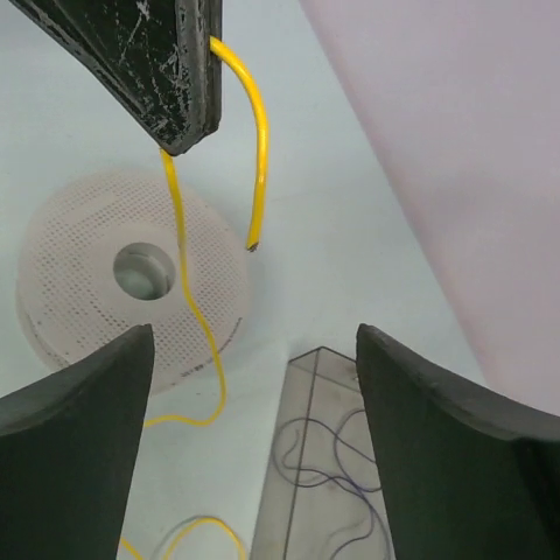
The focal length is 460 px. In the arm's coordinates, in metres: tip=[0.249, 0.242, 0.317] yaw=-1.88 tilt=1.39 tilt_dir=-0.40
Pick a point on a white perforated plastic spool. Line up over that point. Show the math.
White perforated plastic spool: pixel (74, 308)
Going straight down, the gripper lands at: (90, 448)
Gap right in the image ≈ -0.039 m
Gap up in the image ≈ 0.093 m
Image right, in the arm's axes = (cos(yaw), sin(yaw)) = (cos(-1.88), sin(-1.88)) = (-0.304, -0.953)
Image up, in the arm's axes = (-sin(yaw), cos(yaw)) = (0.953, -0.304)
Move = gap right * image right + gap up * image up = -0.039 * (-0.304, -0.953) + 0.093 * (0.953, -0.304) = (0.100, 0.009) m
Goal = tip + move = (0.249, 0.242) + (0.100, 0.009) = (0.349, 0.251) m
Distance to move = sqrt(0.100^2 + 0.009^2) = 0.100 m
Lined up already (within 0.02 m)? 0.100 >= 0.02, so no
